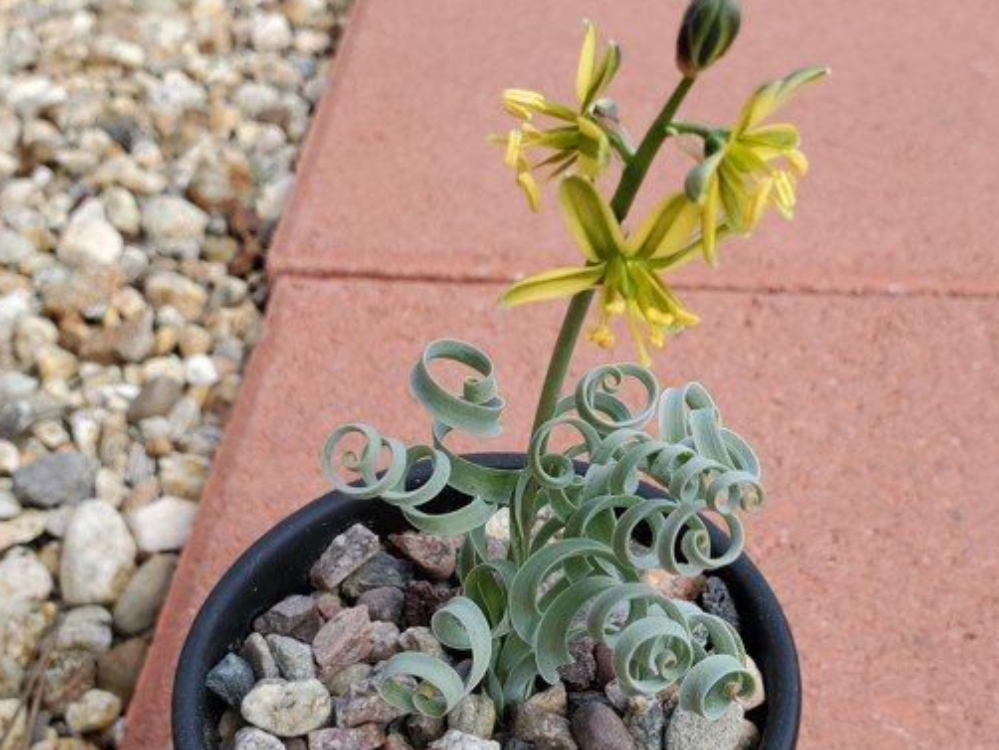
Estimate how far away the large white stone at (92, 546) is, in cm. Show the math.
Edges: (98, 499), (98, 605)
Actual size ≈ 2.8 cm
Apparent size = 605 - 499 = 106 px
Focal length ≈ 1710 px
Distance = focal length × actual size / apparent size = 1710 × 2.8 / 106 = 45.2 cm
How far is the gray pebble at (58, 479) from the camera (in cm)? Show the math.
Edges: (12, 479), (95, 479)
Actual size ≈ 2.3 cm
Apparent size = 95 - 12 = 83 px
Distance = focal length × actual size / apparent size = 1710 × 2.3 / 83 = 47.4 cm
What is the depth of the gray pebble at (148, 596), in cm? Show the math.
Edges: (159, 554), (124, 637)
Actual size ≈ 2.3 cm
Apparent size = √((159 - 124)² + (637 - 554)²) = 90 px
Distance = focal length × actual size / apparent size = 1710 × 2.3 / 90 = 43.7 cm
